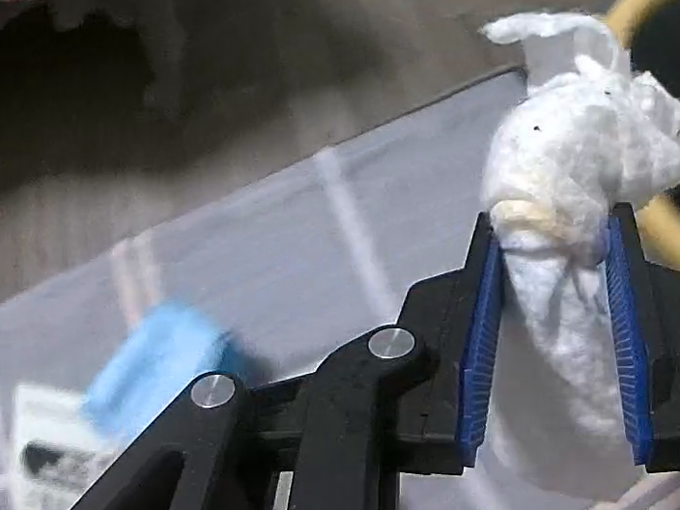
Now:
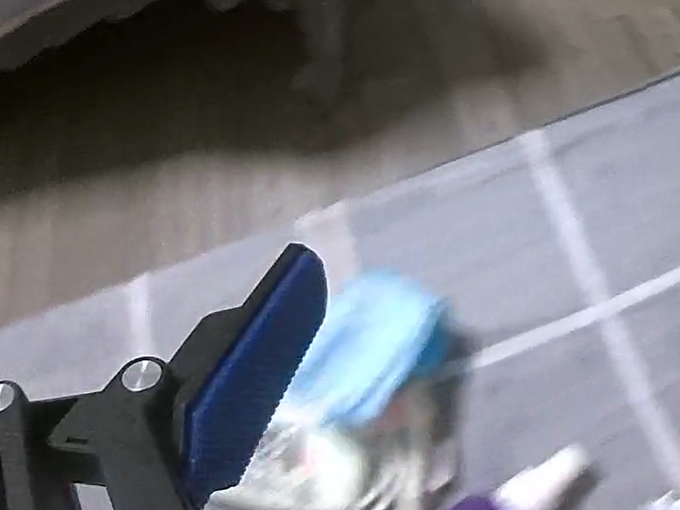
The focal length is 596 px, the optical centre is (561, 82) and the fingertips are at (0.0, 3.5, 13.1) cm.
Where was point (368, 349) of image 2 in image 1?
[160, 381]
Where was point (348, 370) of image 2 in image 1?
[143, 402]
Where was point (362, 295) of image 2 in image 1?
[157, 326]
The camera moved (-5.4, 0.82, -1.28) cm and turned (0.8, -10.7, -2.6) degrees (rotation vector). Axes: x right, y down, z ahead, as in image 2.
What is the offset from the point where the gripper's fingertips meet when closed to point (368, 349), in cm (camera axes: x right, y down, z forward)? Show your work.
Same point in image 1: (160, 381)
Lens distortion: too large to triangulate
Depth by eye ≈ 22.2 cm
Right of the camera ≈ -8.1 cm
Down from the camera ≈ 11.1 cm
From the fingertips = (right, down, depth) - fingertips = (-8.1, 11.1, 22.2) - (0.0, 3.5, 13.1) = (-8.1, 7.6, 9.1) cm
Between the fingers? no
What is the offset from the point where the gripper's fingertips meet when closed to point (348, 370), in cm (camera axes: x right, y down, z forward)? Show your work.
Same point in image 1: (143, 402)
Lens distortion: too large to triangulate
Depth by eye ≈ 21.1 cm
Right of the camera ≈ -8.7 cm
Down from the camera ≈ 11.7 cm
From the fingertips = (right, down, depth) - fingertips = (-8.7, 11.7, 21.1) - (0.0, 3.5, 13.1) = (-8.7, 8.2, 8.0) cm
Between the fingers? no
